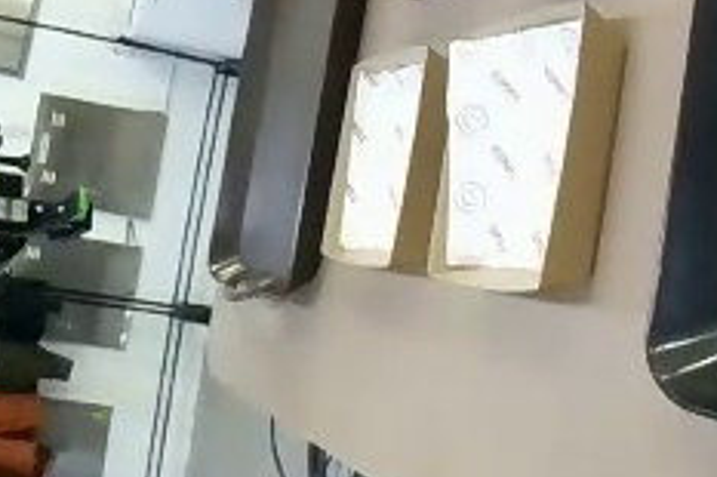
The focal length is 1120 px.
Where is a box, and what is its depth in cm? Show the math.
Location: (530, 87)
Opposite edges: (515, 289), (539, 13)
Size in pixels = sqrt((539 - 515)^2 + (289 - 13)^2) = 277 px
True size ≈ 14.9 cm
Distance = focal length * true size / size in pixels = 1120 * 14.9 / 277 = 60.2 cm
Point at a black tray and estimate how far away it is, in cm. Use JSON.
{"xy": [324, 23], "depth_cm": 93.7}
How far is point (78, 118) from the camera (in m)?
3.997
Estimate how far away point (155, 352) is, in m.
4.247
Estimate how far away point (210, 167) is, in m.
4.236
